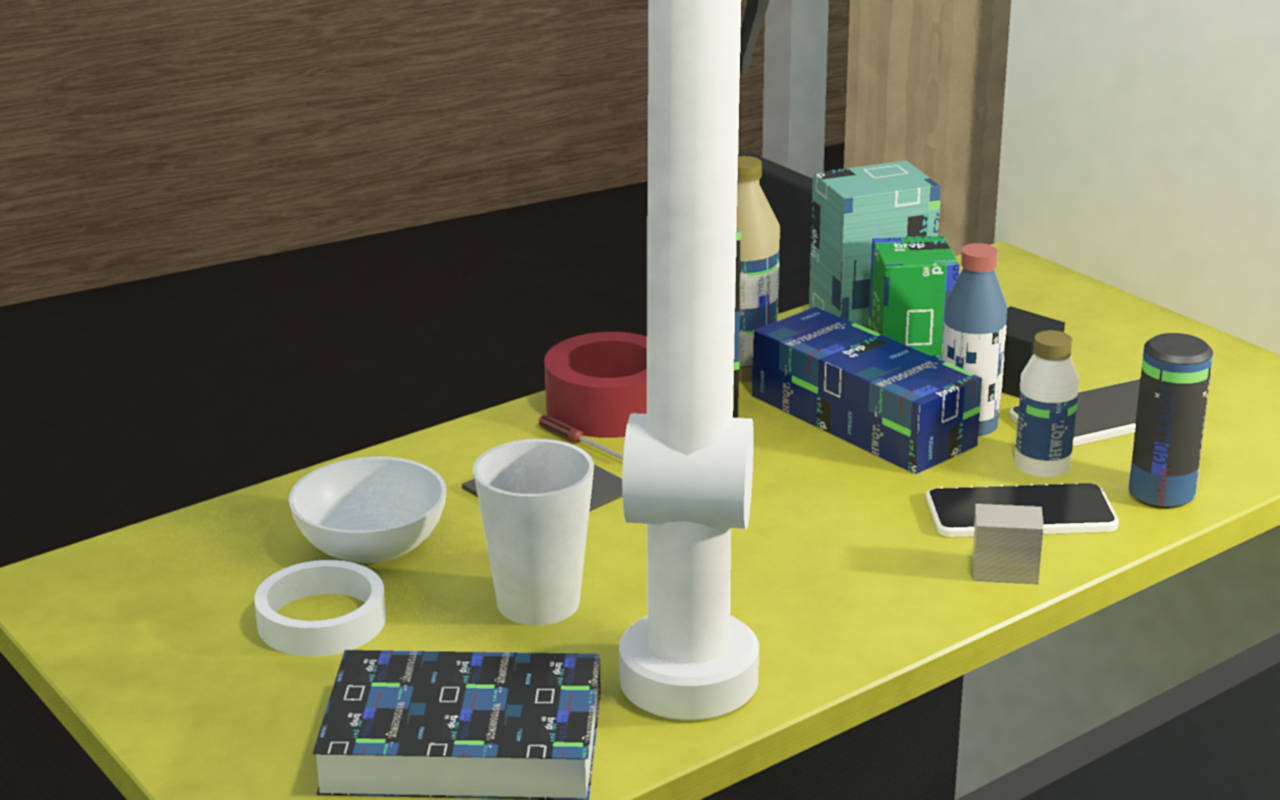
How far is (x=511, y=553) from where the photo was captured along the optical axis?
1488mm

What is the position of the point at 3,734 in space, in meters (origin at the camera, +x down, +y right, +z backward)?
(0.485, -0.922, -3.025)

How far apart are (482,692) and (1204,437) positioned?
72.0 cm

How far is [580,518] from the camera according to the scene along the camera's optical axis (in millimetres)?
1490

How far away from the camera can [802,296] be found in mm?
3486

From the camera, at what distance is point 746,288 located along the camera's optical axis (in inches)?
72.31

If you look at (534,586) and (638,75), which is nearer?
(534,586)

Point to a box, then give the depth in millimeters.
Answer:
[867,389], 1731 millimeters

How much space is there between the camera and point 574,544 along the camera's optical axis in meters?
1.496

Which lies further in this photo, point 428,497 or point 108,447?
point 108,447

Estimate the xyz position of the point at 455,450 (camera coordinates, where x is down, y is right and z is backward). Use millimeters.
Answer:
(43, -156, -1765)

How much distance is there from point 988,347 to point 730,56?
0.560 m

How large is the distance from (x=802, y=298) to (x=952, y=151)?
1.546ft

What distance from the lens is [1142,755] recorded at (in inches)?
45.28

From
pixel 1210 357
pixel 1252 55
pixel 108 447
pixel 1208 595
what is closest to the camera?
pixel 1210 357

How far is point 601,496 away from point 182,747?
428 millimetres

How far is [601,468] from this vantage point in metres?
1.723

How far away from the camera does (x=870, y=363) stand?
69.23 inches
